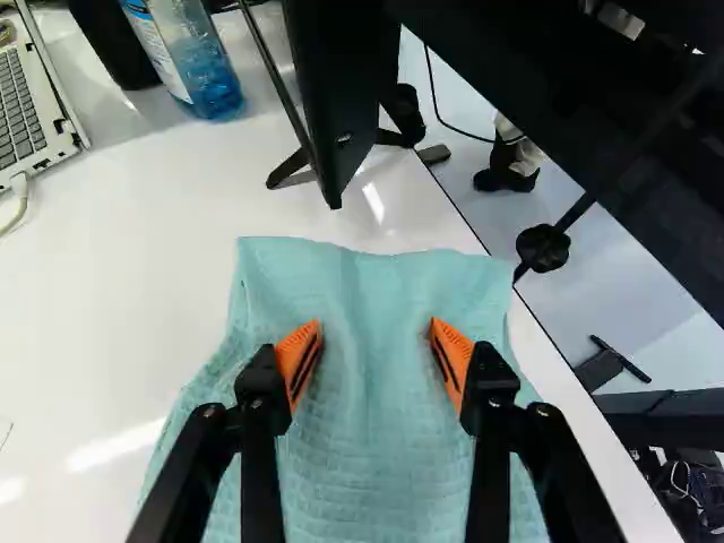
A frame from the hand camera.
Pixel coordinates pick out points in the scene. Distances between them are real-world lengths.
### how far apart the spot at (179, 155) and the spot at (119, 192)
About 6.7 cm.

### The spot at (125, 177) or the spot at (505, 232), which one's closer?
The spot at (125, 177).

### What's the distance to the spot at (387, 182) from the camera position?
About 26.7 cm.

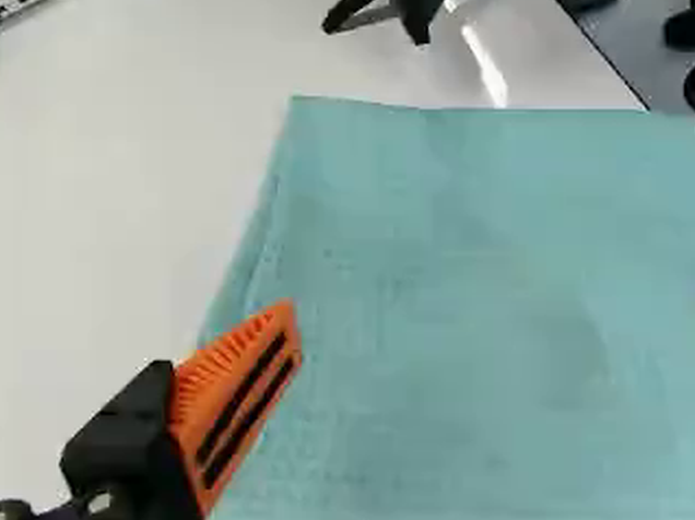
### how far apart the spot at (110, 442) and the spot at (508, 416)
About 15.8 cm.

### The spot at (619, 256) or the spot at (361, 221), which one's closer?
The spot at (619, 256).

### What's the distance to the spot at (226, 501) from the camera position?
About 25.3 cm.

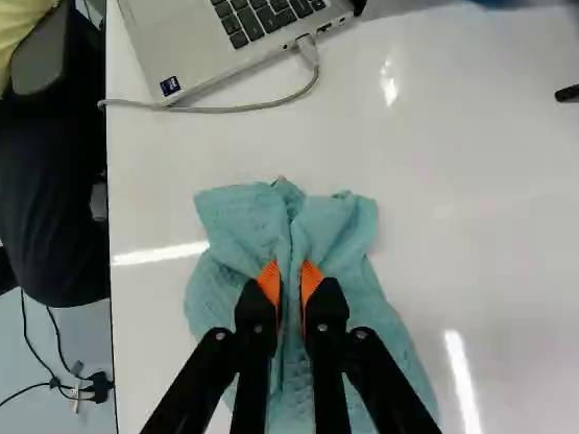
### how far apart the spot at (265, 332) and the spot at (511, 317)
About 20.7 cm.

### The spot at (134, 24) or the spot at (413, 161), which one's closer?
The spot at (413, 161).

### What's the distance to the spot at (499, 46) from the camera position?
About 25.1 cm.

